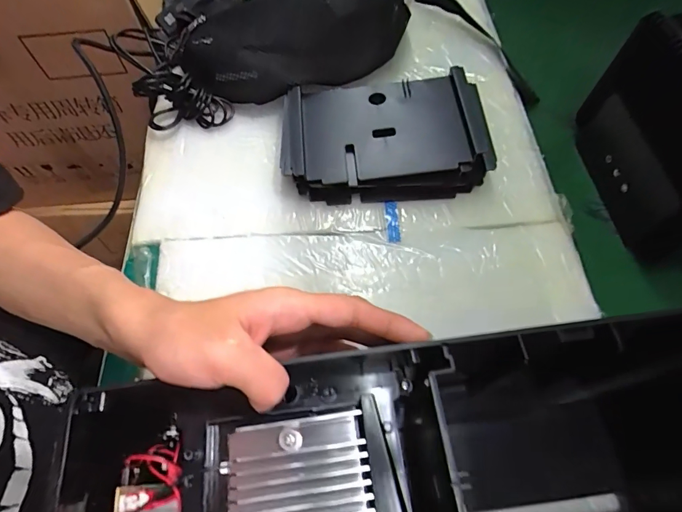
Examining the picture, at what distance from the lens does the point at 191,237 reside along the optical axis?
15.78 inches

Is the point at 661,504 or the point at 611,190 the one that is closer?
the point at 661,504

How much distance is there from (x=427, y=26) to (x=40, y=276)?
1.682ft

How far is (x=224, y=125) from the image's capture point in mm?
466

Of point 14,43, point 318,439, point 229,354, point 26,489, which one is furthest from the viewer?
point 14,43

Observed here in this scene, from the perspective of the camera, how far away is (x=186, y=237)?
0.40 meters

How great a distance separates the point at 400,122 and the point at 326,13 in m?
0.18

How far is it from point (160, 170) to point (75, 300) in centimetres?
23.9

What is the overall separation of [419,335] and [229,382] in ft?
0.33

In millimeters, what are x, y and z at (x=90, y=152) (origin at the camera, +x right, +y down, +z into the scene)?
(-421, -173, 681)

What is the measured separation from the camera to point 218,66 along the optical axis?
475 mm

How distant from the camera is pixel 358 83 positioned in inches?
17.99

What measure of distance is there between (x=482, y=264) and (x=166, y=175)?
34.3 centimetres

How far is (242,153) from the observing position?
450 millimetres

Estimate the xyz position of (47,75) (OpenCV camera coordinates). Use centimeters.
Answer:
(-40.3, -24.7, 55.6)

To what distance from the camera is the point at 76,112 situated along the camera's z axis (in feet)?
2.01

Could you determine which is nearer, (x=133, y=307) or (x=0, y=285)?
(x=133, y=307)

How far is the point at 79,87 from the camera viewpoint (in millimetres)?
575

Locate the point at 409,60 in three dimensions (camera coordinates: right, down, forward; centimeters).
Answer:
(8.4, -23.7, 49.3)

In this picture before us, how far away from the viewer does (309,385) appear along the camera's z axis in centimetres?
24.0

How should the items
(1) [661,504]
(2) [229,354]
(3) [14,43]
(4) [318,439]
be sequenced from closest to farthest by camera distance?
(2) [229,354]
(4) [318,439]
(1) [661,504]
(3) [14,43]

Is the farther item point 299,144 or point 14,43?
point 14,43

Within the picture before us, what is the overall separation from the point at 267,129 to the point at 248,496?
366 mm
